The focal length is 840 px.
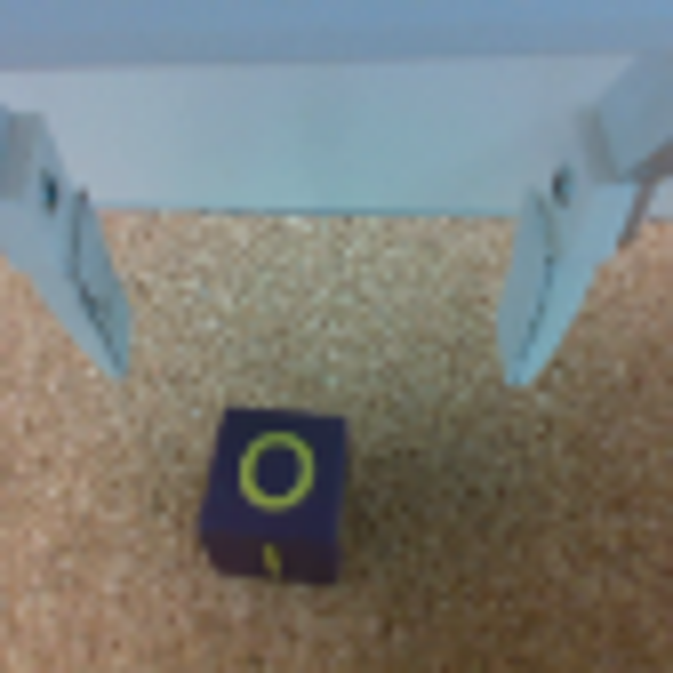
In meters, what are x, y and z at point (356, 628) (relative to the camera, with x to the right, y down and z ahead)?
(0.003, 0.078, 0.226)

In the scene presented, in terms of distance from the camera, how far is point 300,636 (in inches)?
8.86

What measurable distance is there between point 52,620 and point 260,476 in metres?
0.072

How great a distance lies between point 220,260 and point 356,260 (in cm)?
4.8

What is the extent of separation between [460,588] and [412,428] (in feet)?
0.165

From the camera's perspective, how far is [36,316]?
0.285m

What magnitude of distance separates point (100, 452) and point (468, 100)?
163 millimetres

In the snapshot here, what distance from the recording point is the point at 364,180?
0.307 meters

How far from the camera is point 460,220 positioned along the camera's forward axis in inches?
12.00

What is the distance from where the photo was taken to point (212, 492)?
0.211 metres

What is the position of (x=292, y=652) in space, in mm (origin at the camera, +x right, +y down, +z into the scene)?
(-14, 83, 223)

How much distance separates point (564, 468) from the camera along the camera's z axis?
250 millimetres

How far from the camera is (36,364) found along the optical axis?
0.274 meters

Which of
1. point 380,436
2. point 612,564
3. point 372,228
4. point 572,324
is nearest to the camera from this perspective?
point 612,564

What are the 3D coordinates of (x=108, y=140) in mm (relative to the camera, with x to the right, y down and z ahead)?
(-84, -70, 300)

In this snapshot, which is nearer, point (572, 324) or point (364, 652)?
point (364, 652)

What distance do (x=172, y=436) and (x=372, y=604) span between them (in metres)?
0.079

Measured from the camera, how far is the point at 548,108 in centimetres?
28.0

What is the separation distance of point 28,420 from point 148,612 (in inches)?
2.92

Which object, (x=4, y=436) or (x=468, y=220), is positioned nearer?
(x=4, y=436)

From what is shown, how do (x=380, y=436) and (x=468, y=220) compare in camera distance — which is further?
(x=468, y=220)

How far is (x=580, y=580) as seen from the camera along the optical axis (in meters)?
0.232

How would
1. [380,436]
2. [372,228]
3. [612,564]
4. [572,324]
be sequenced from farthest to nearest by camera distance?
[372,228] → [572,324] → [380,436] → [612,564]
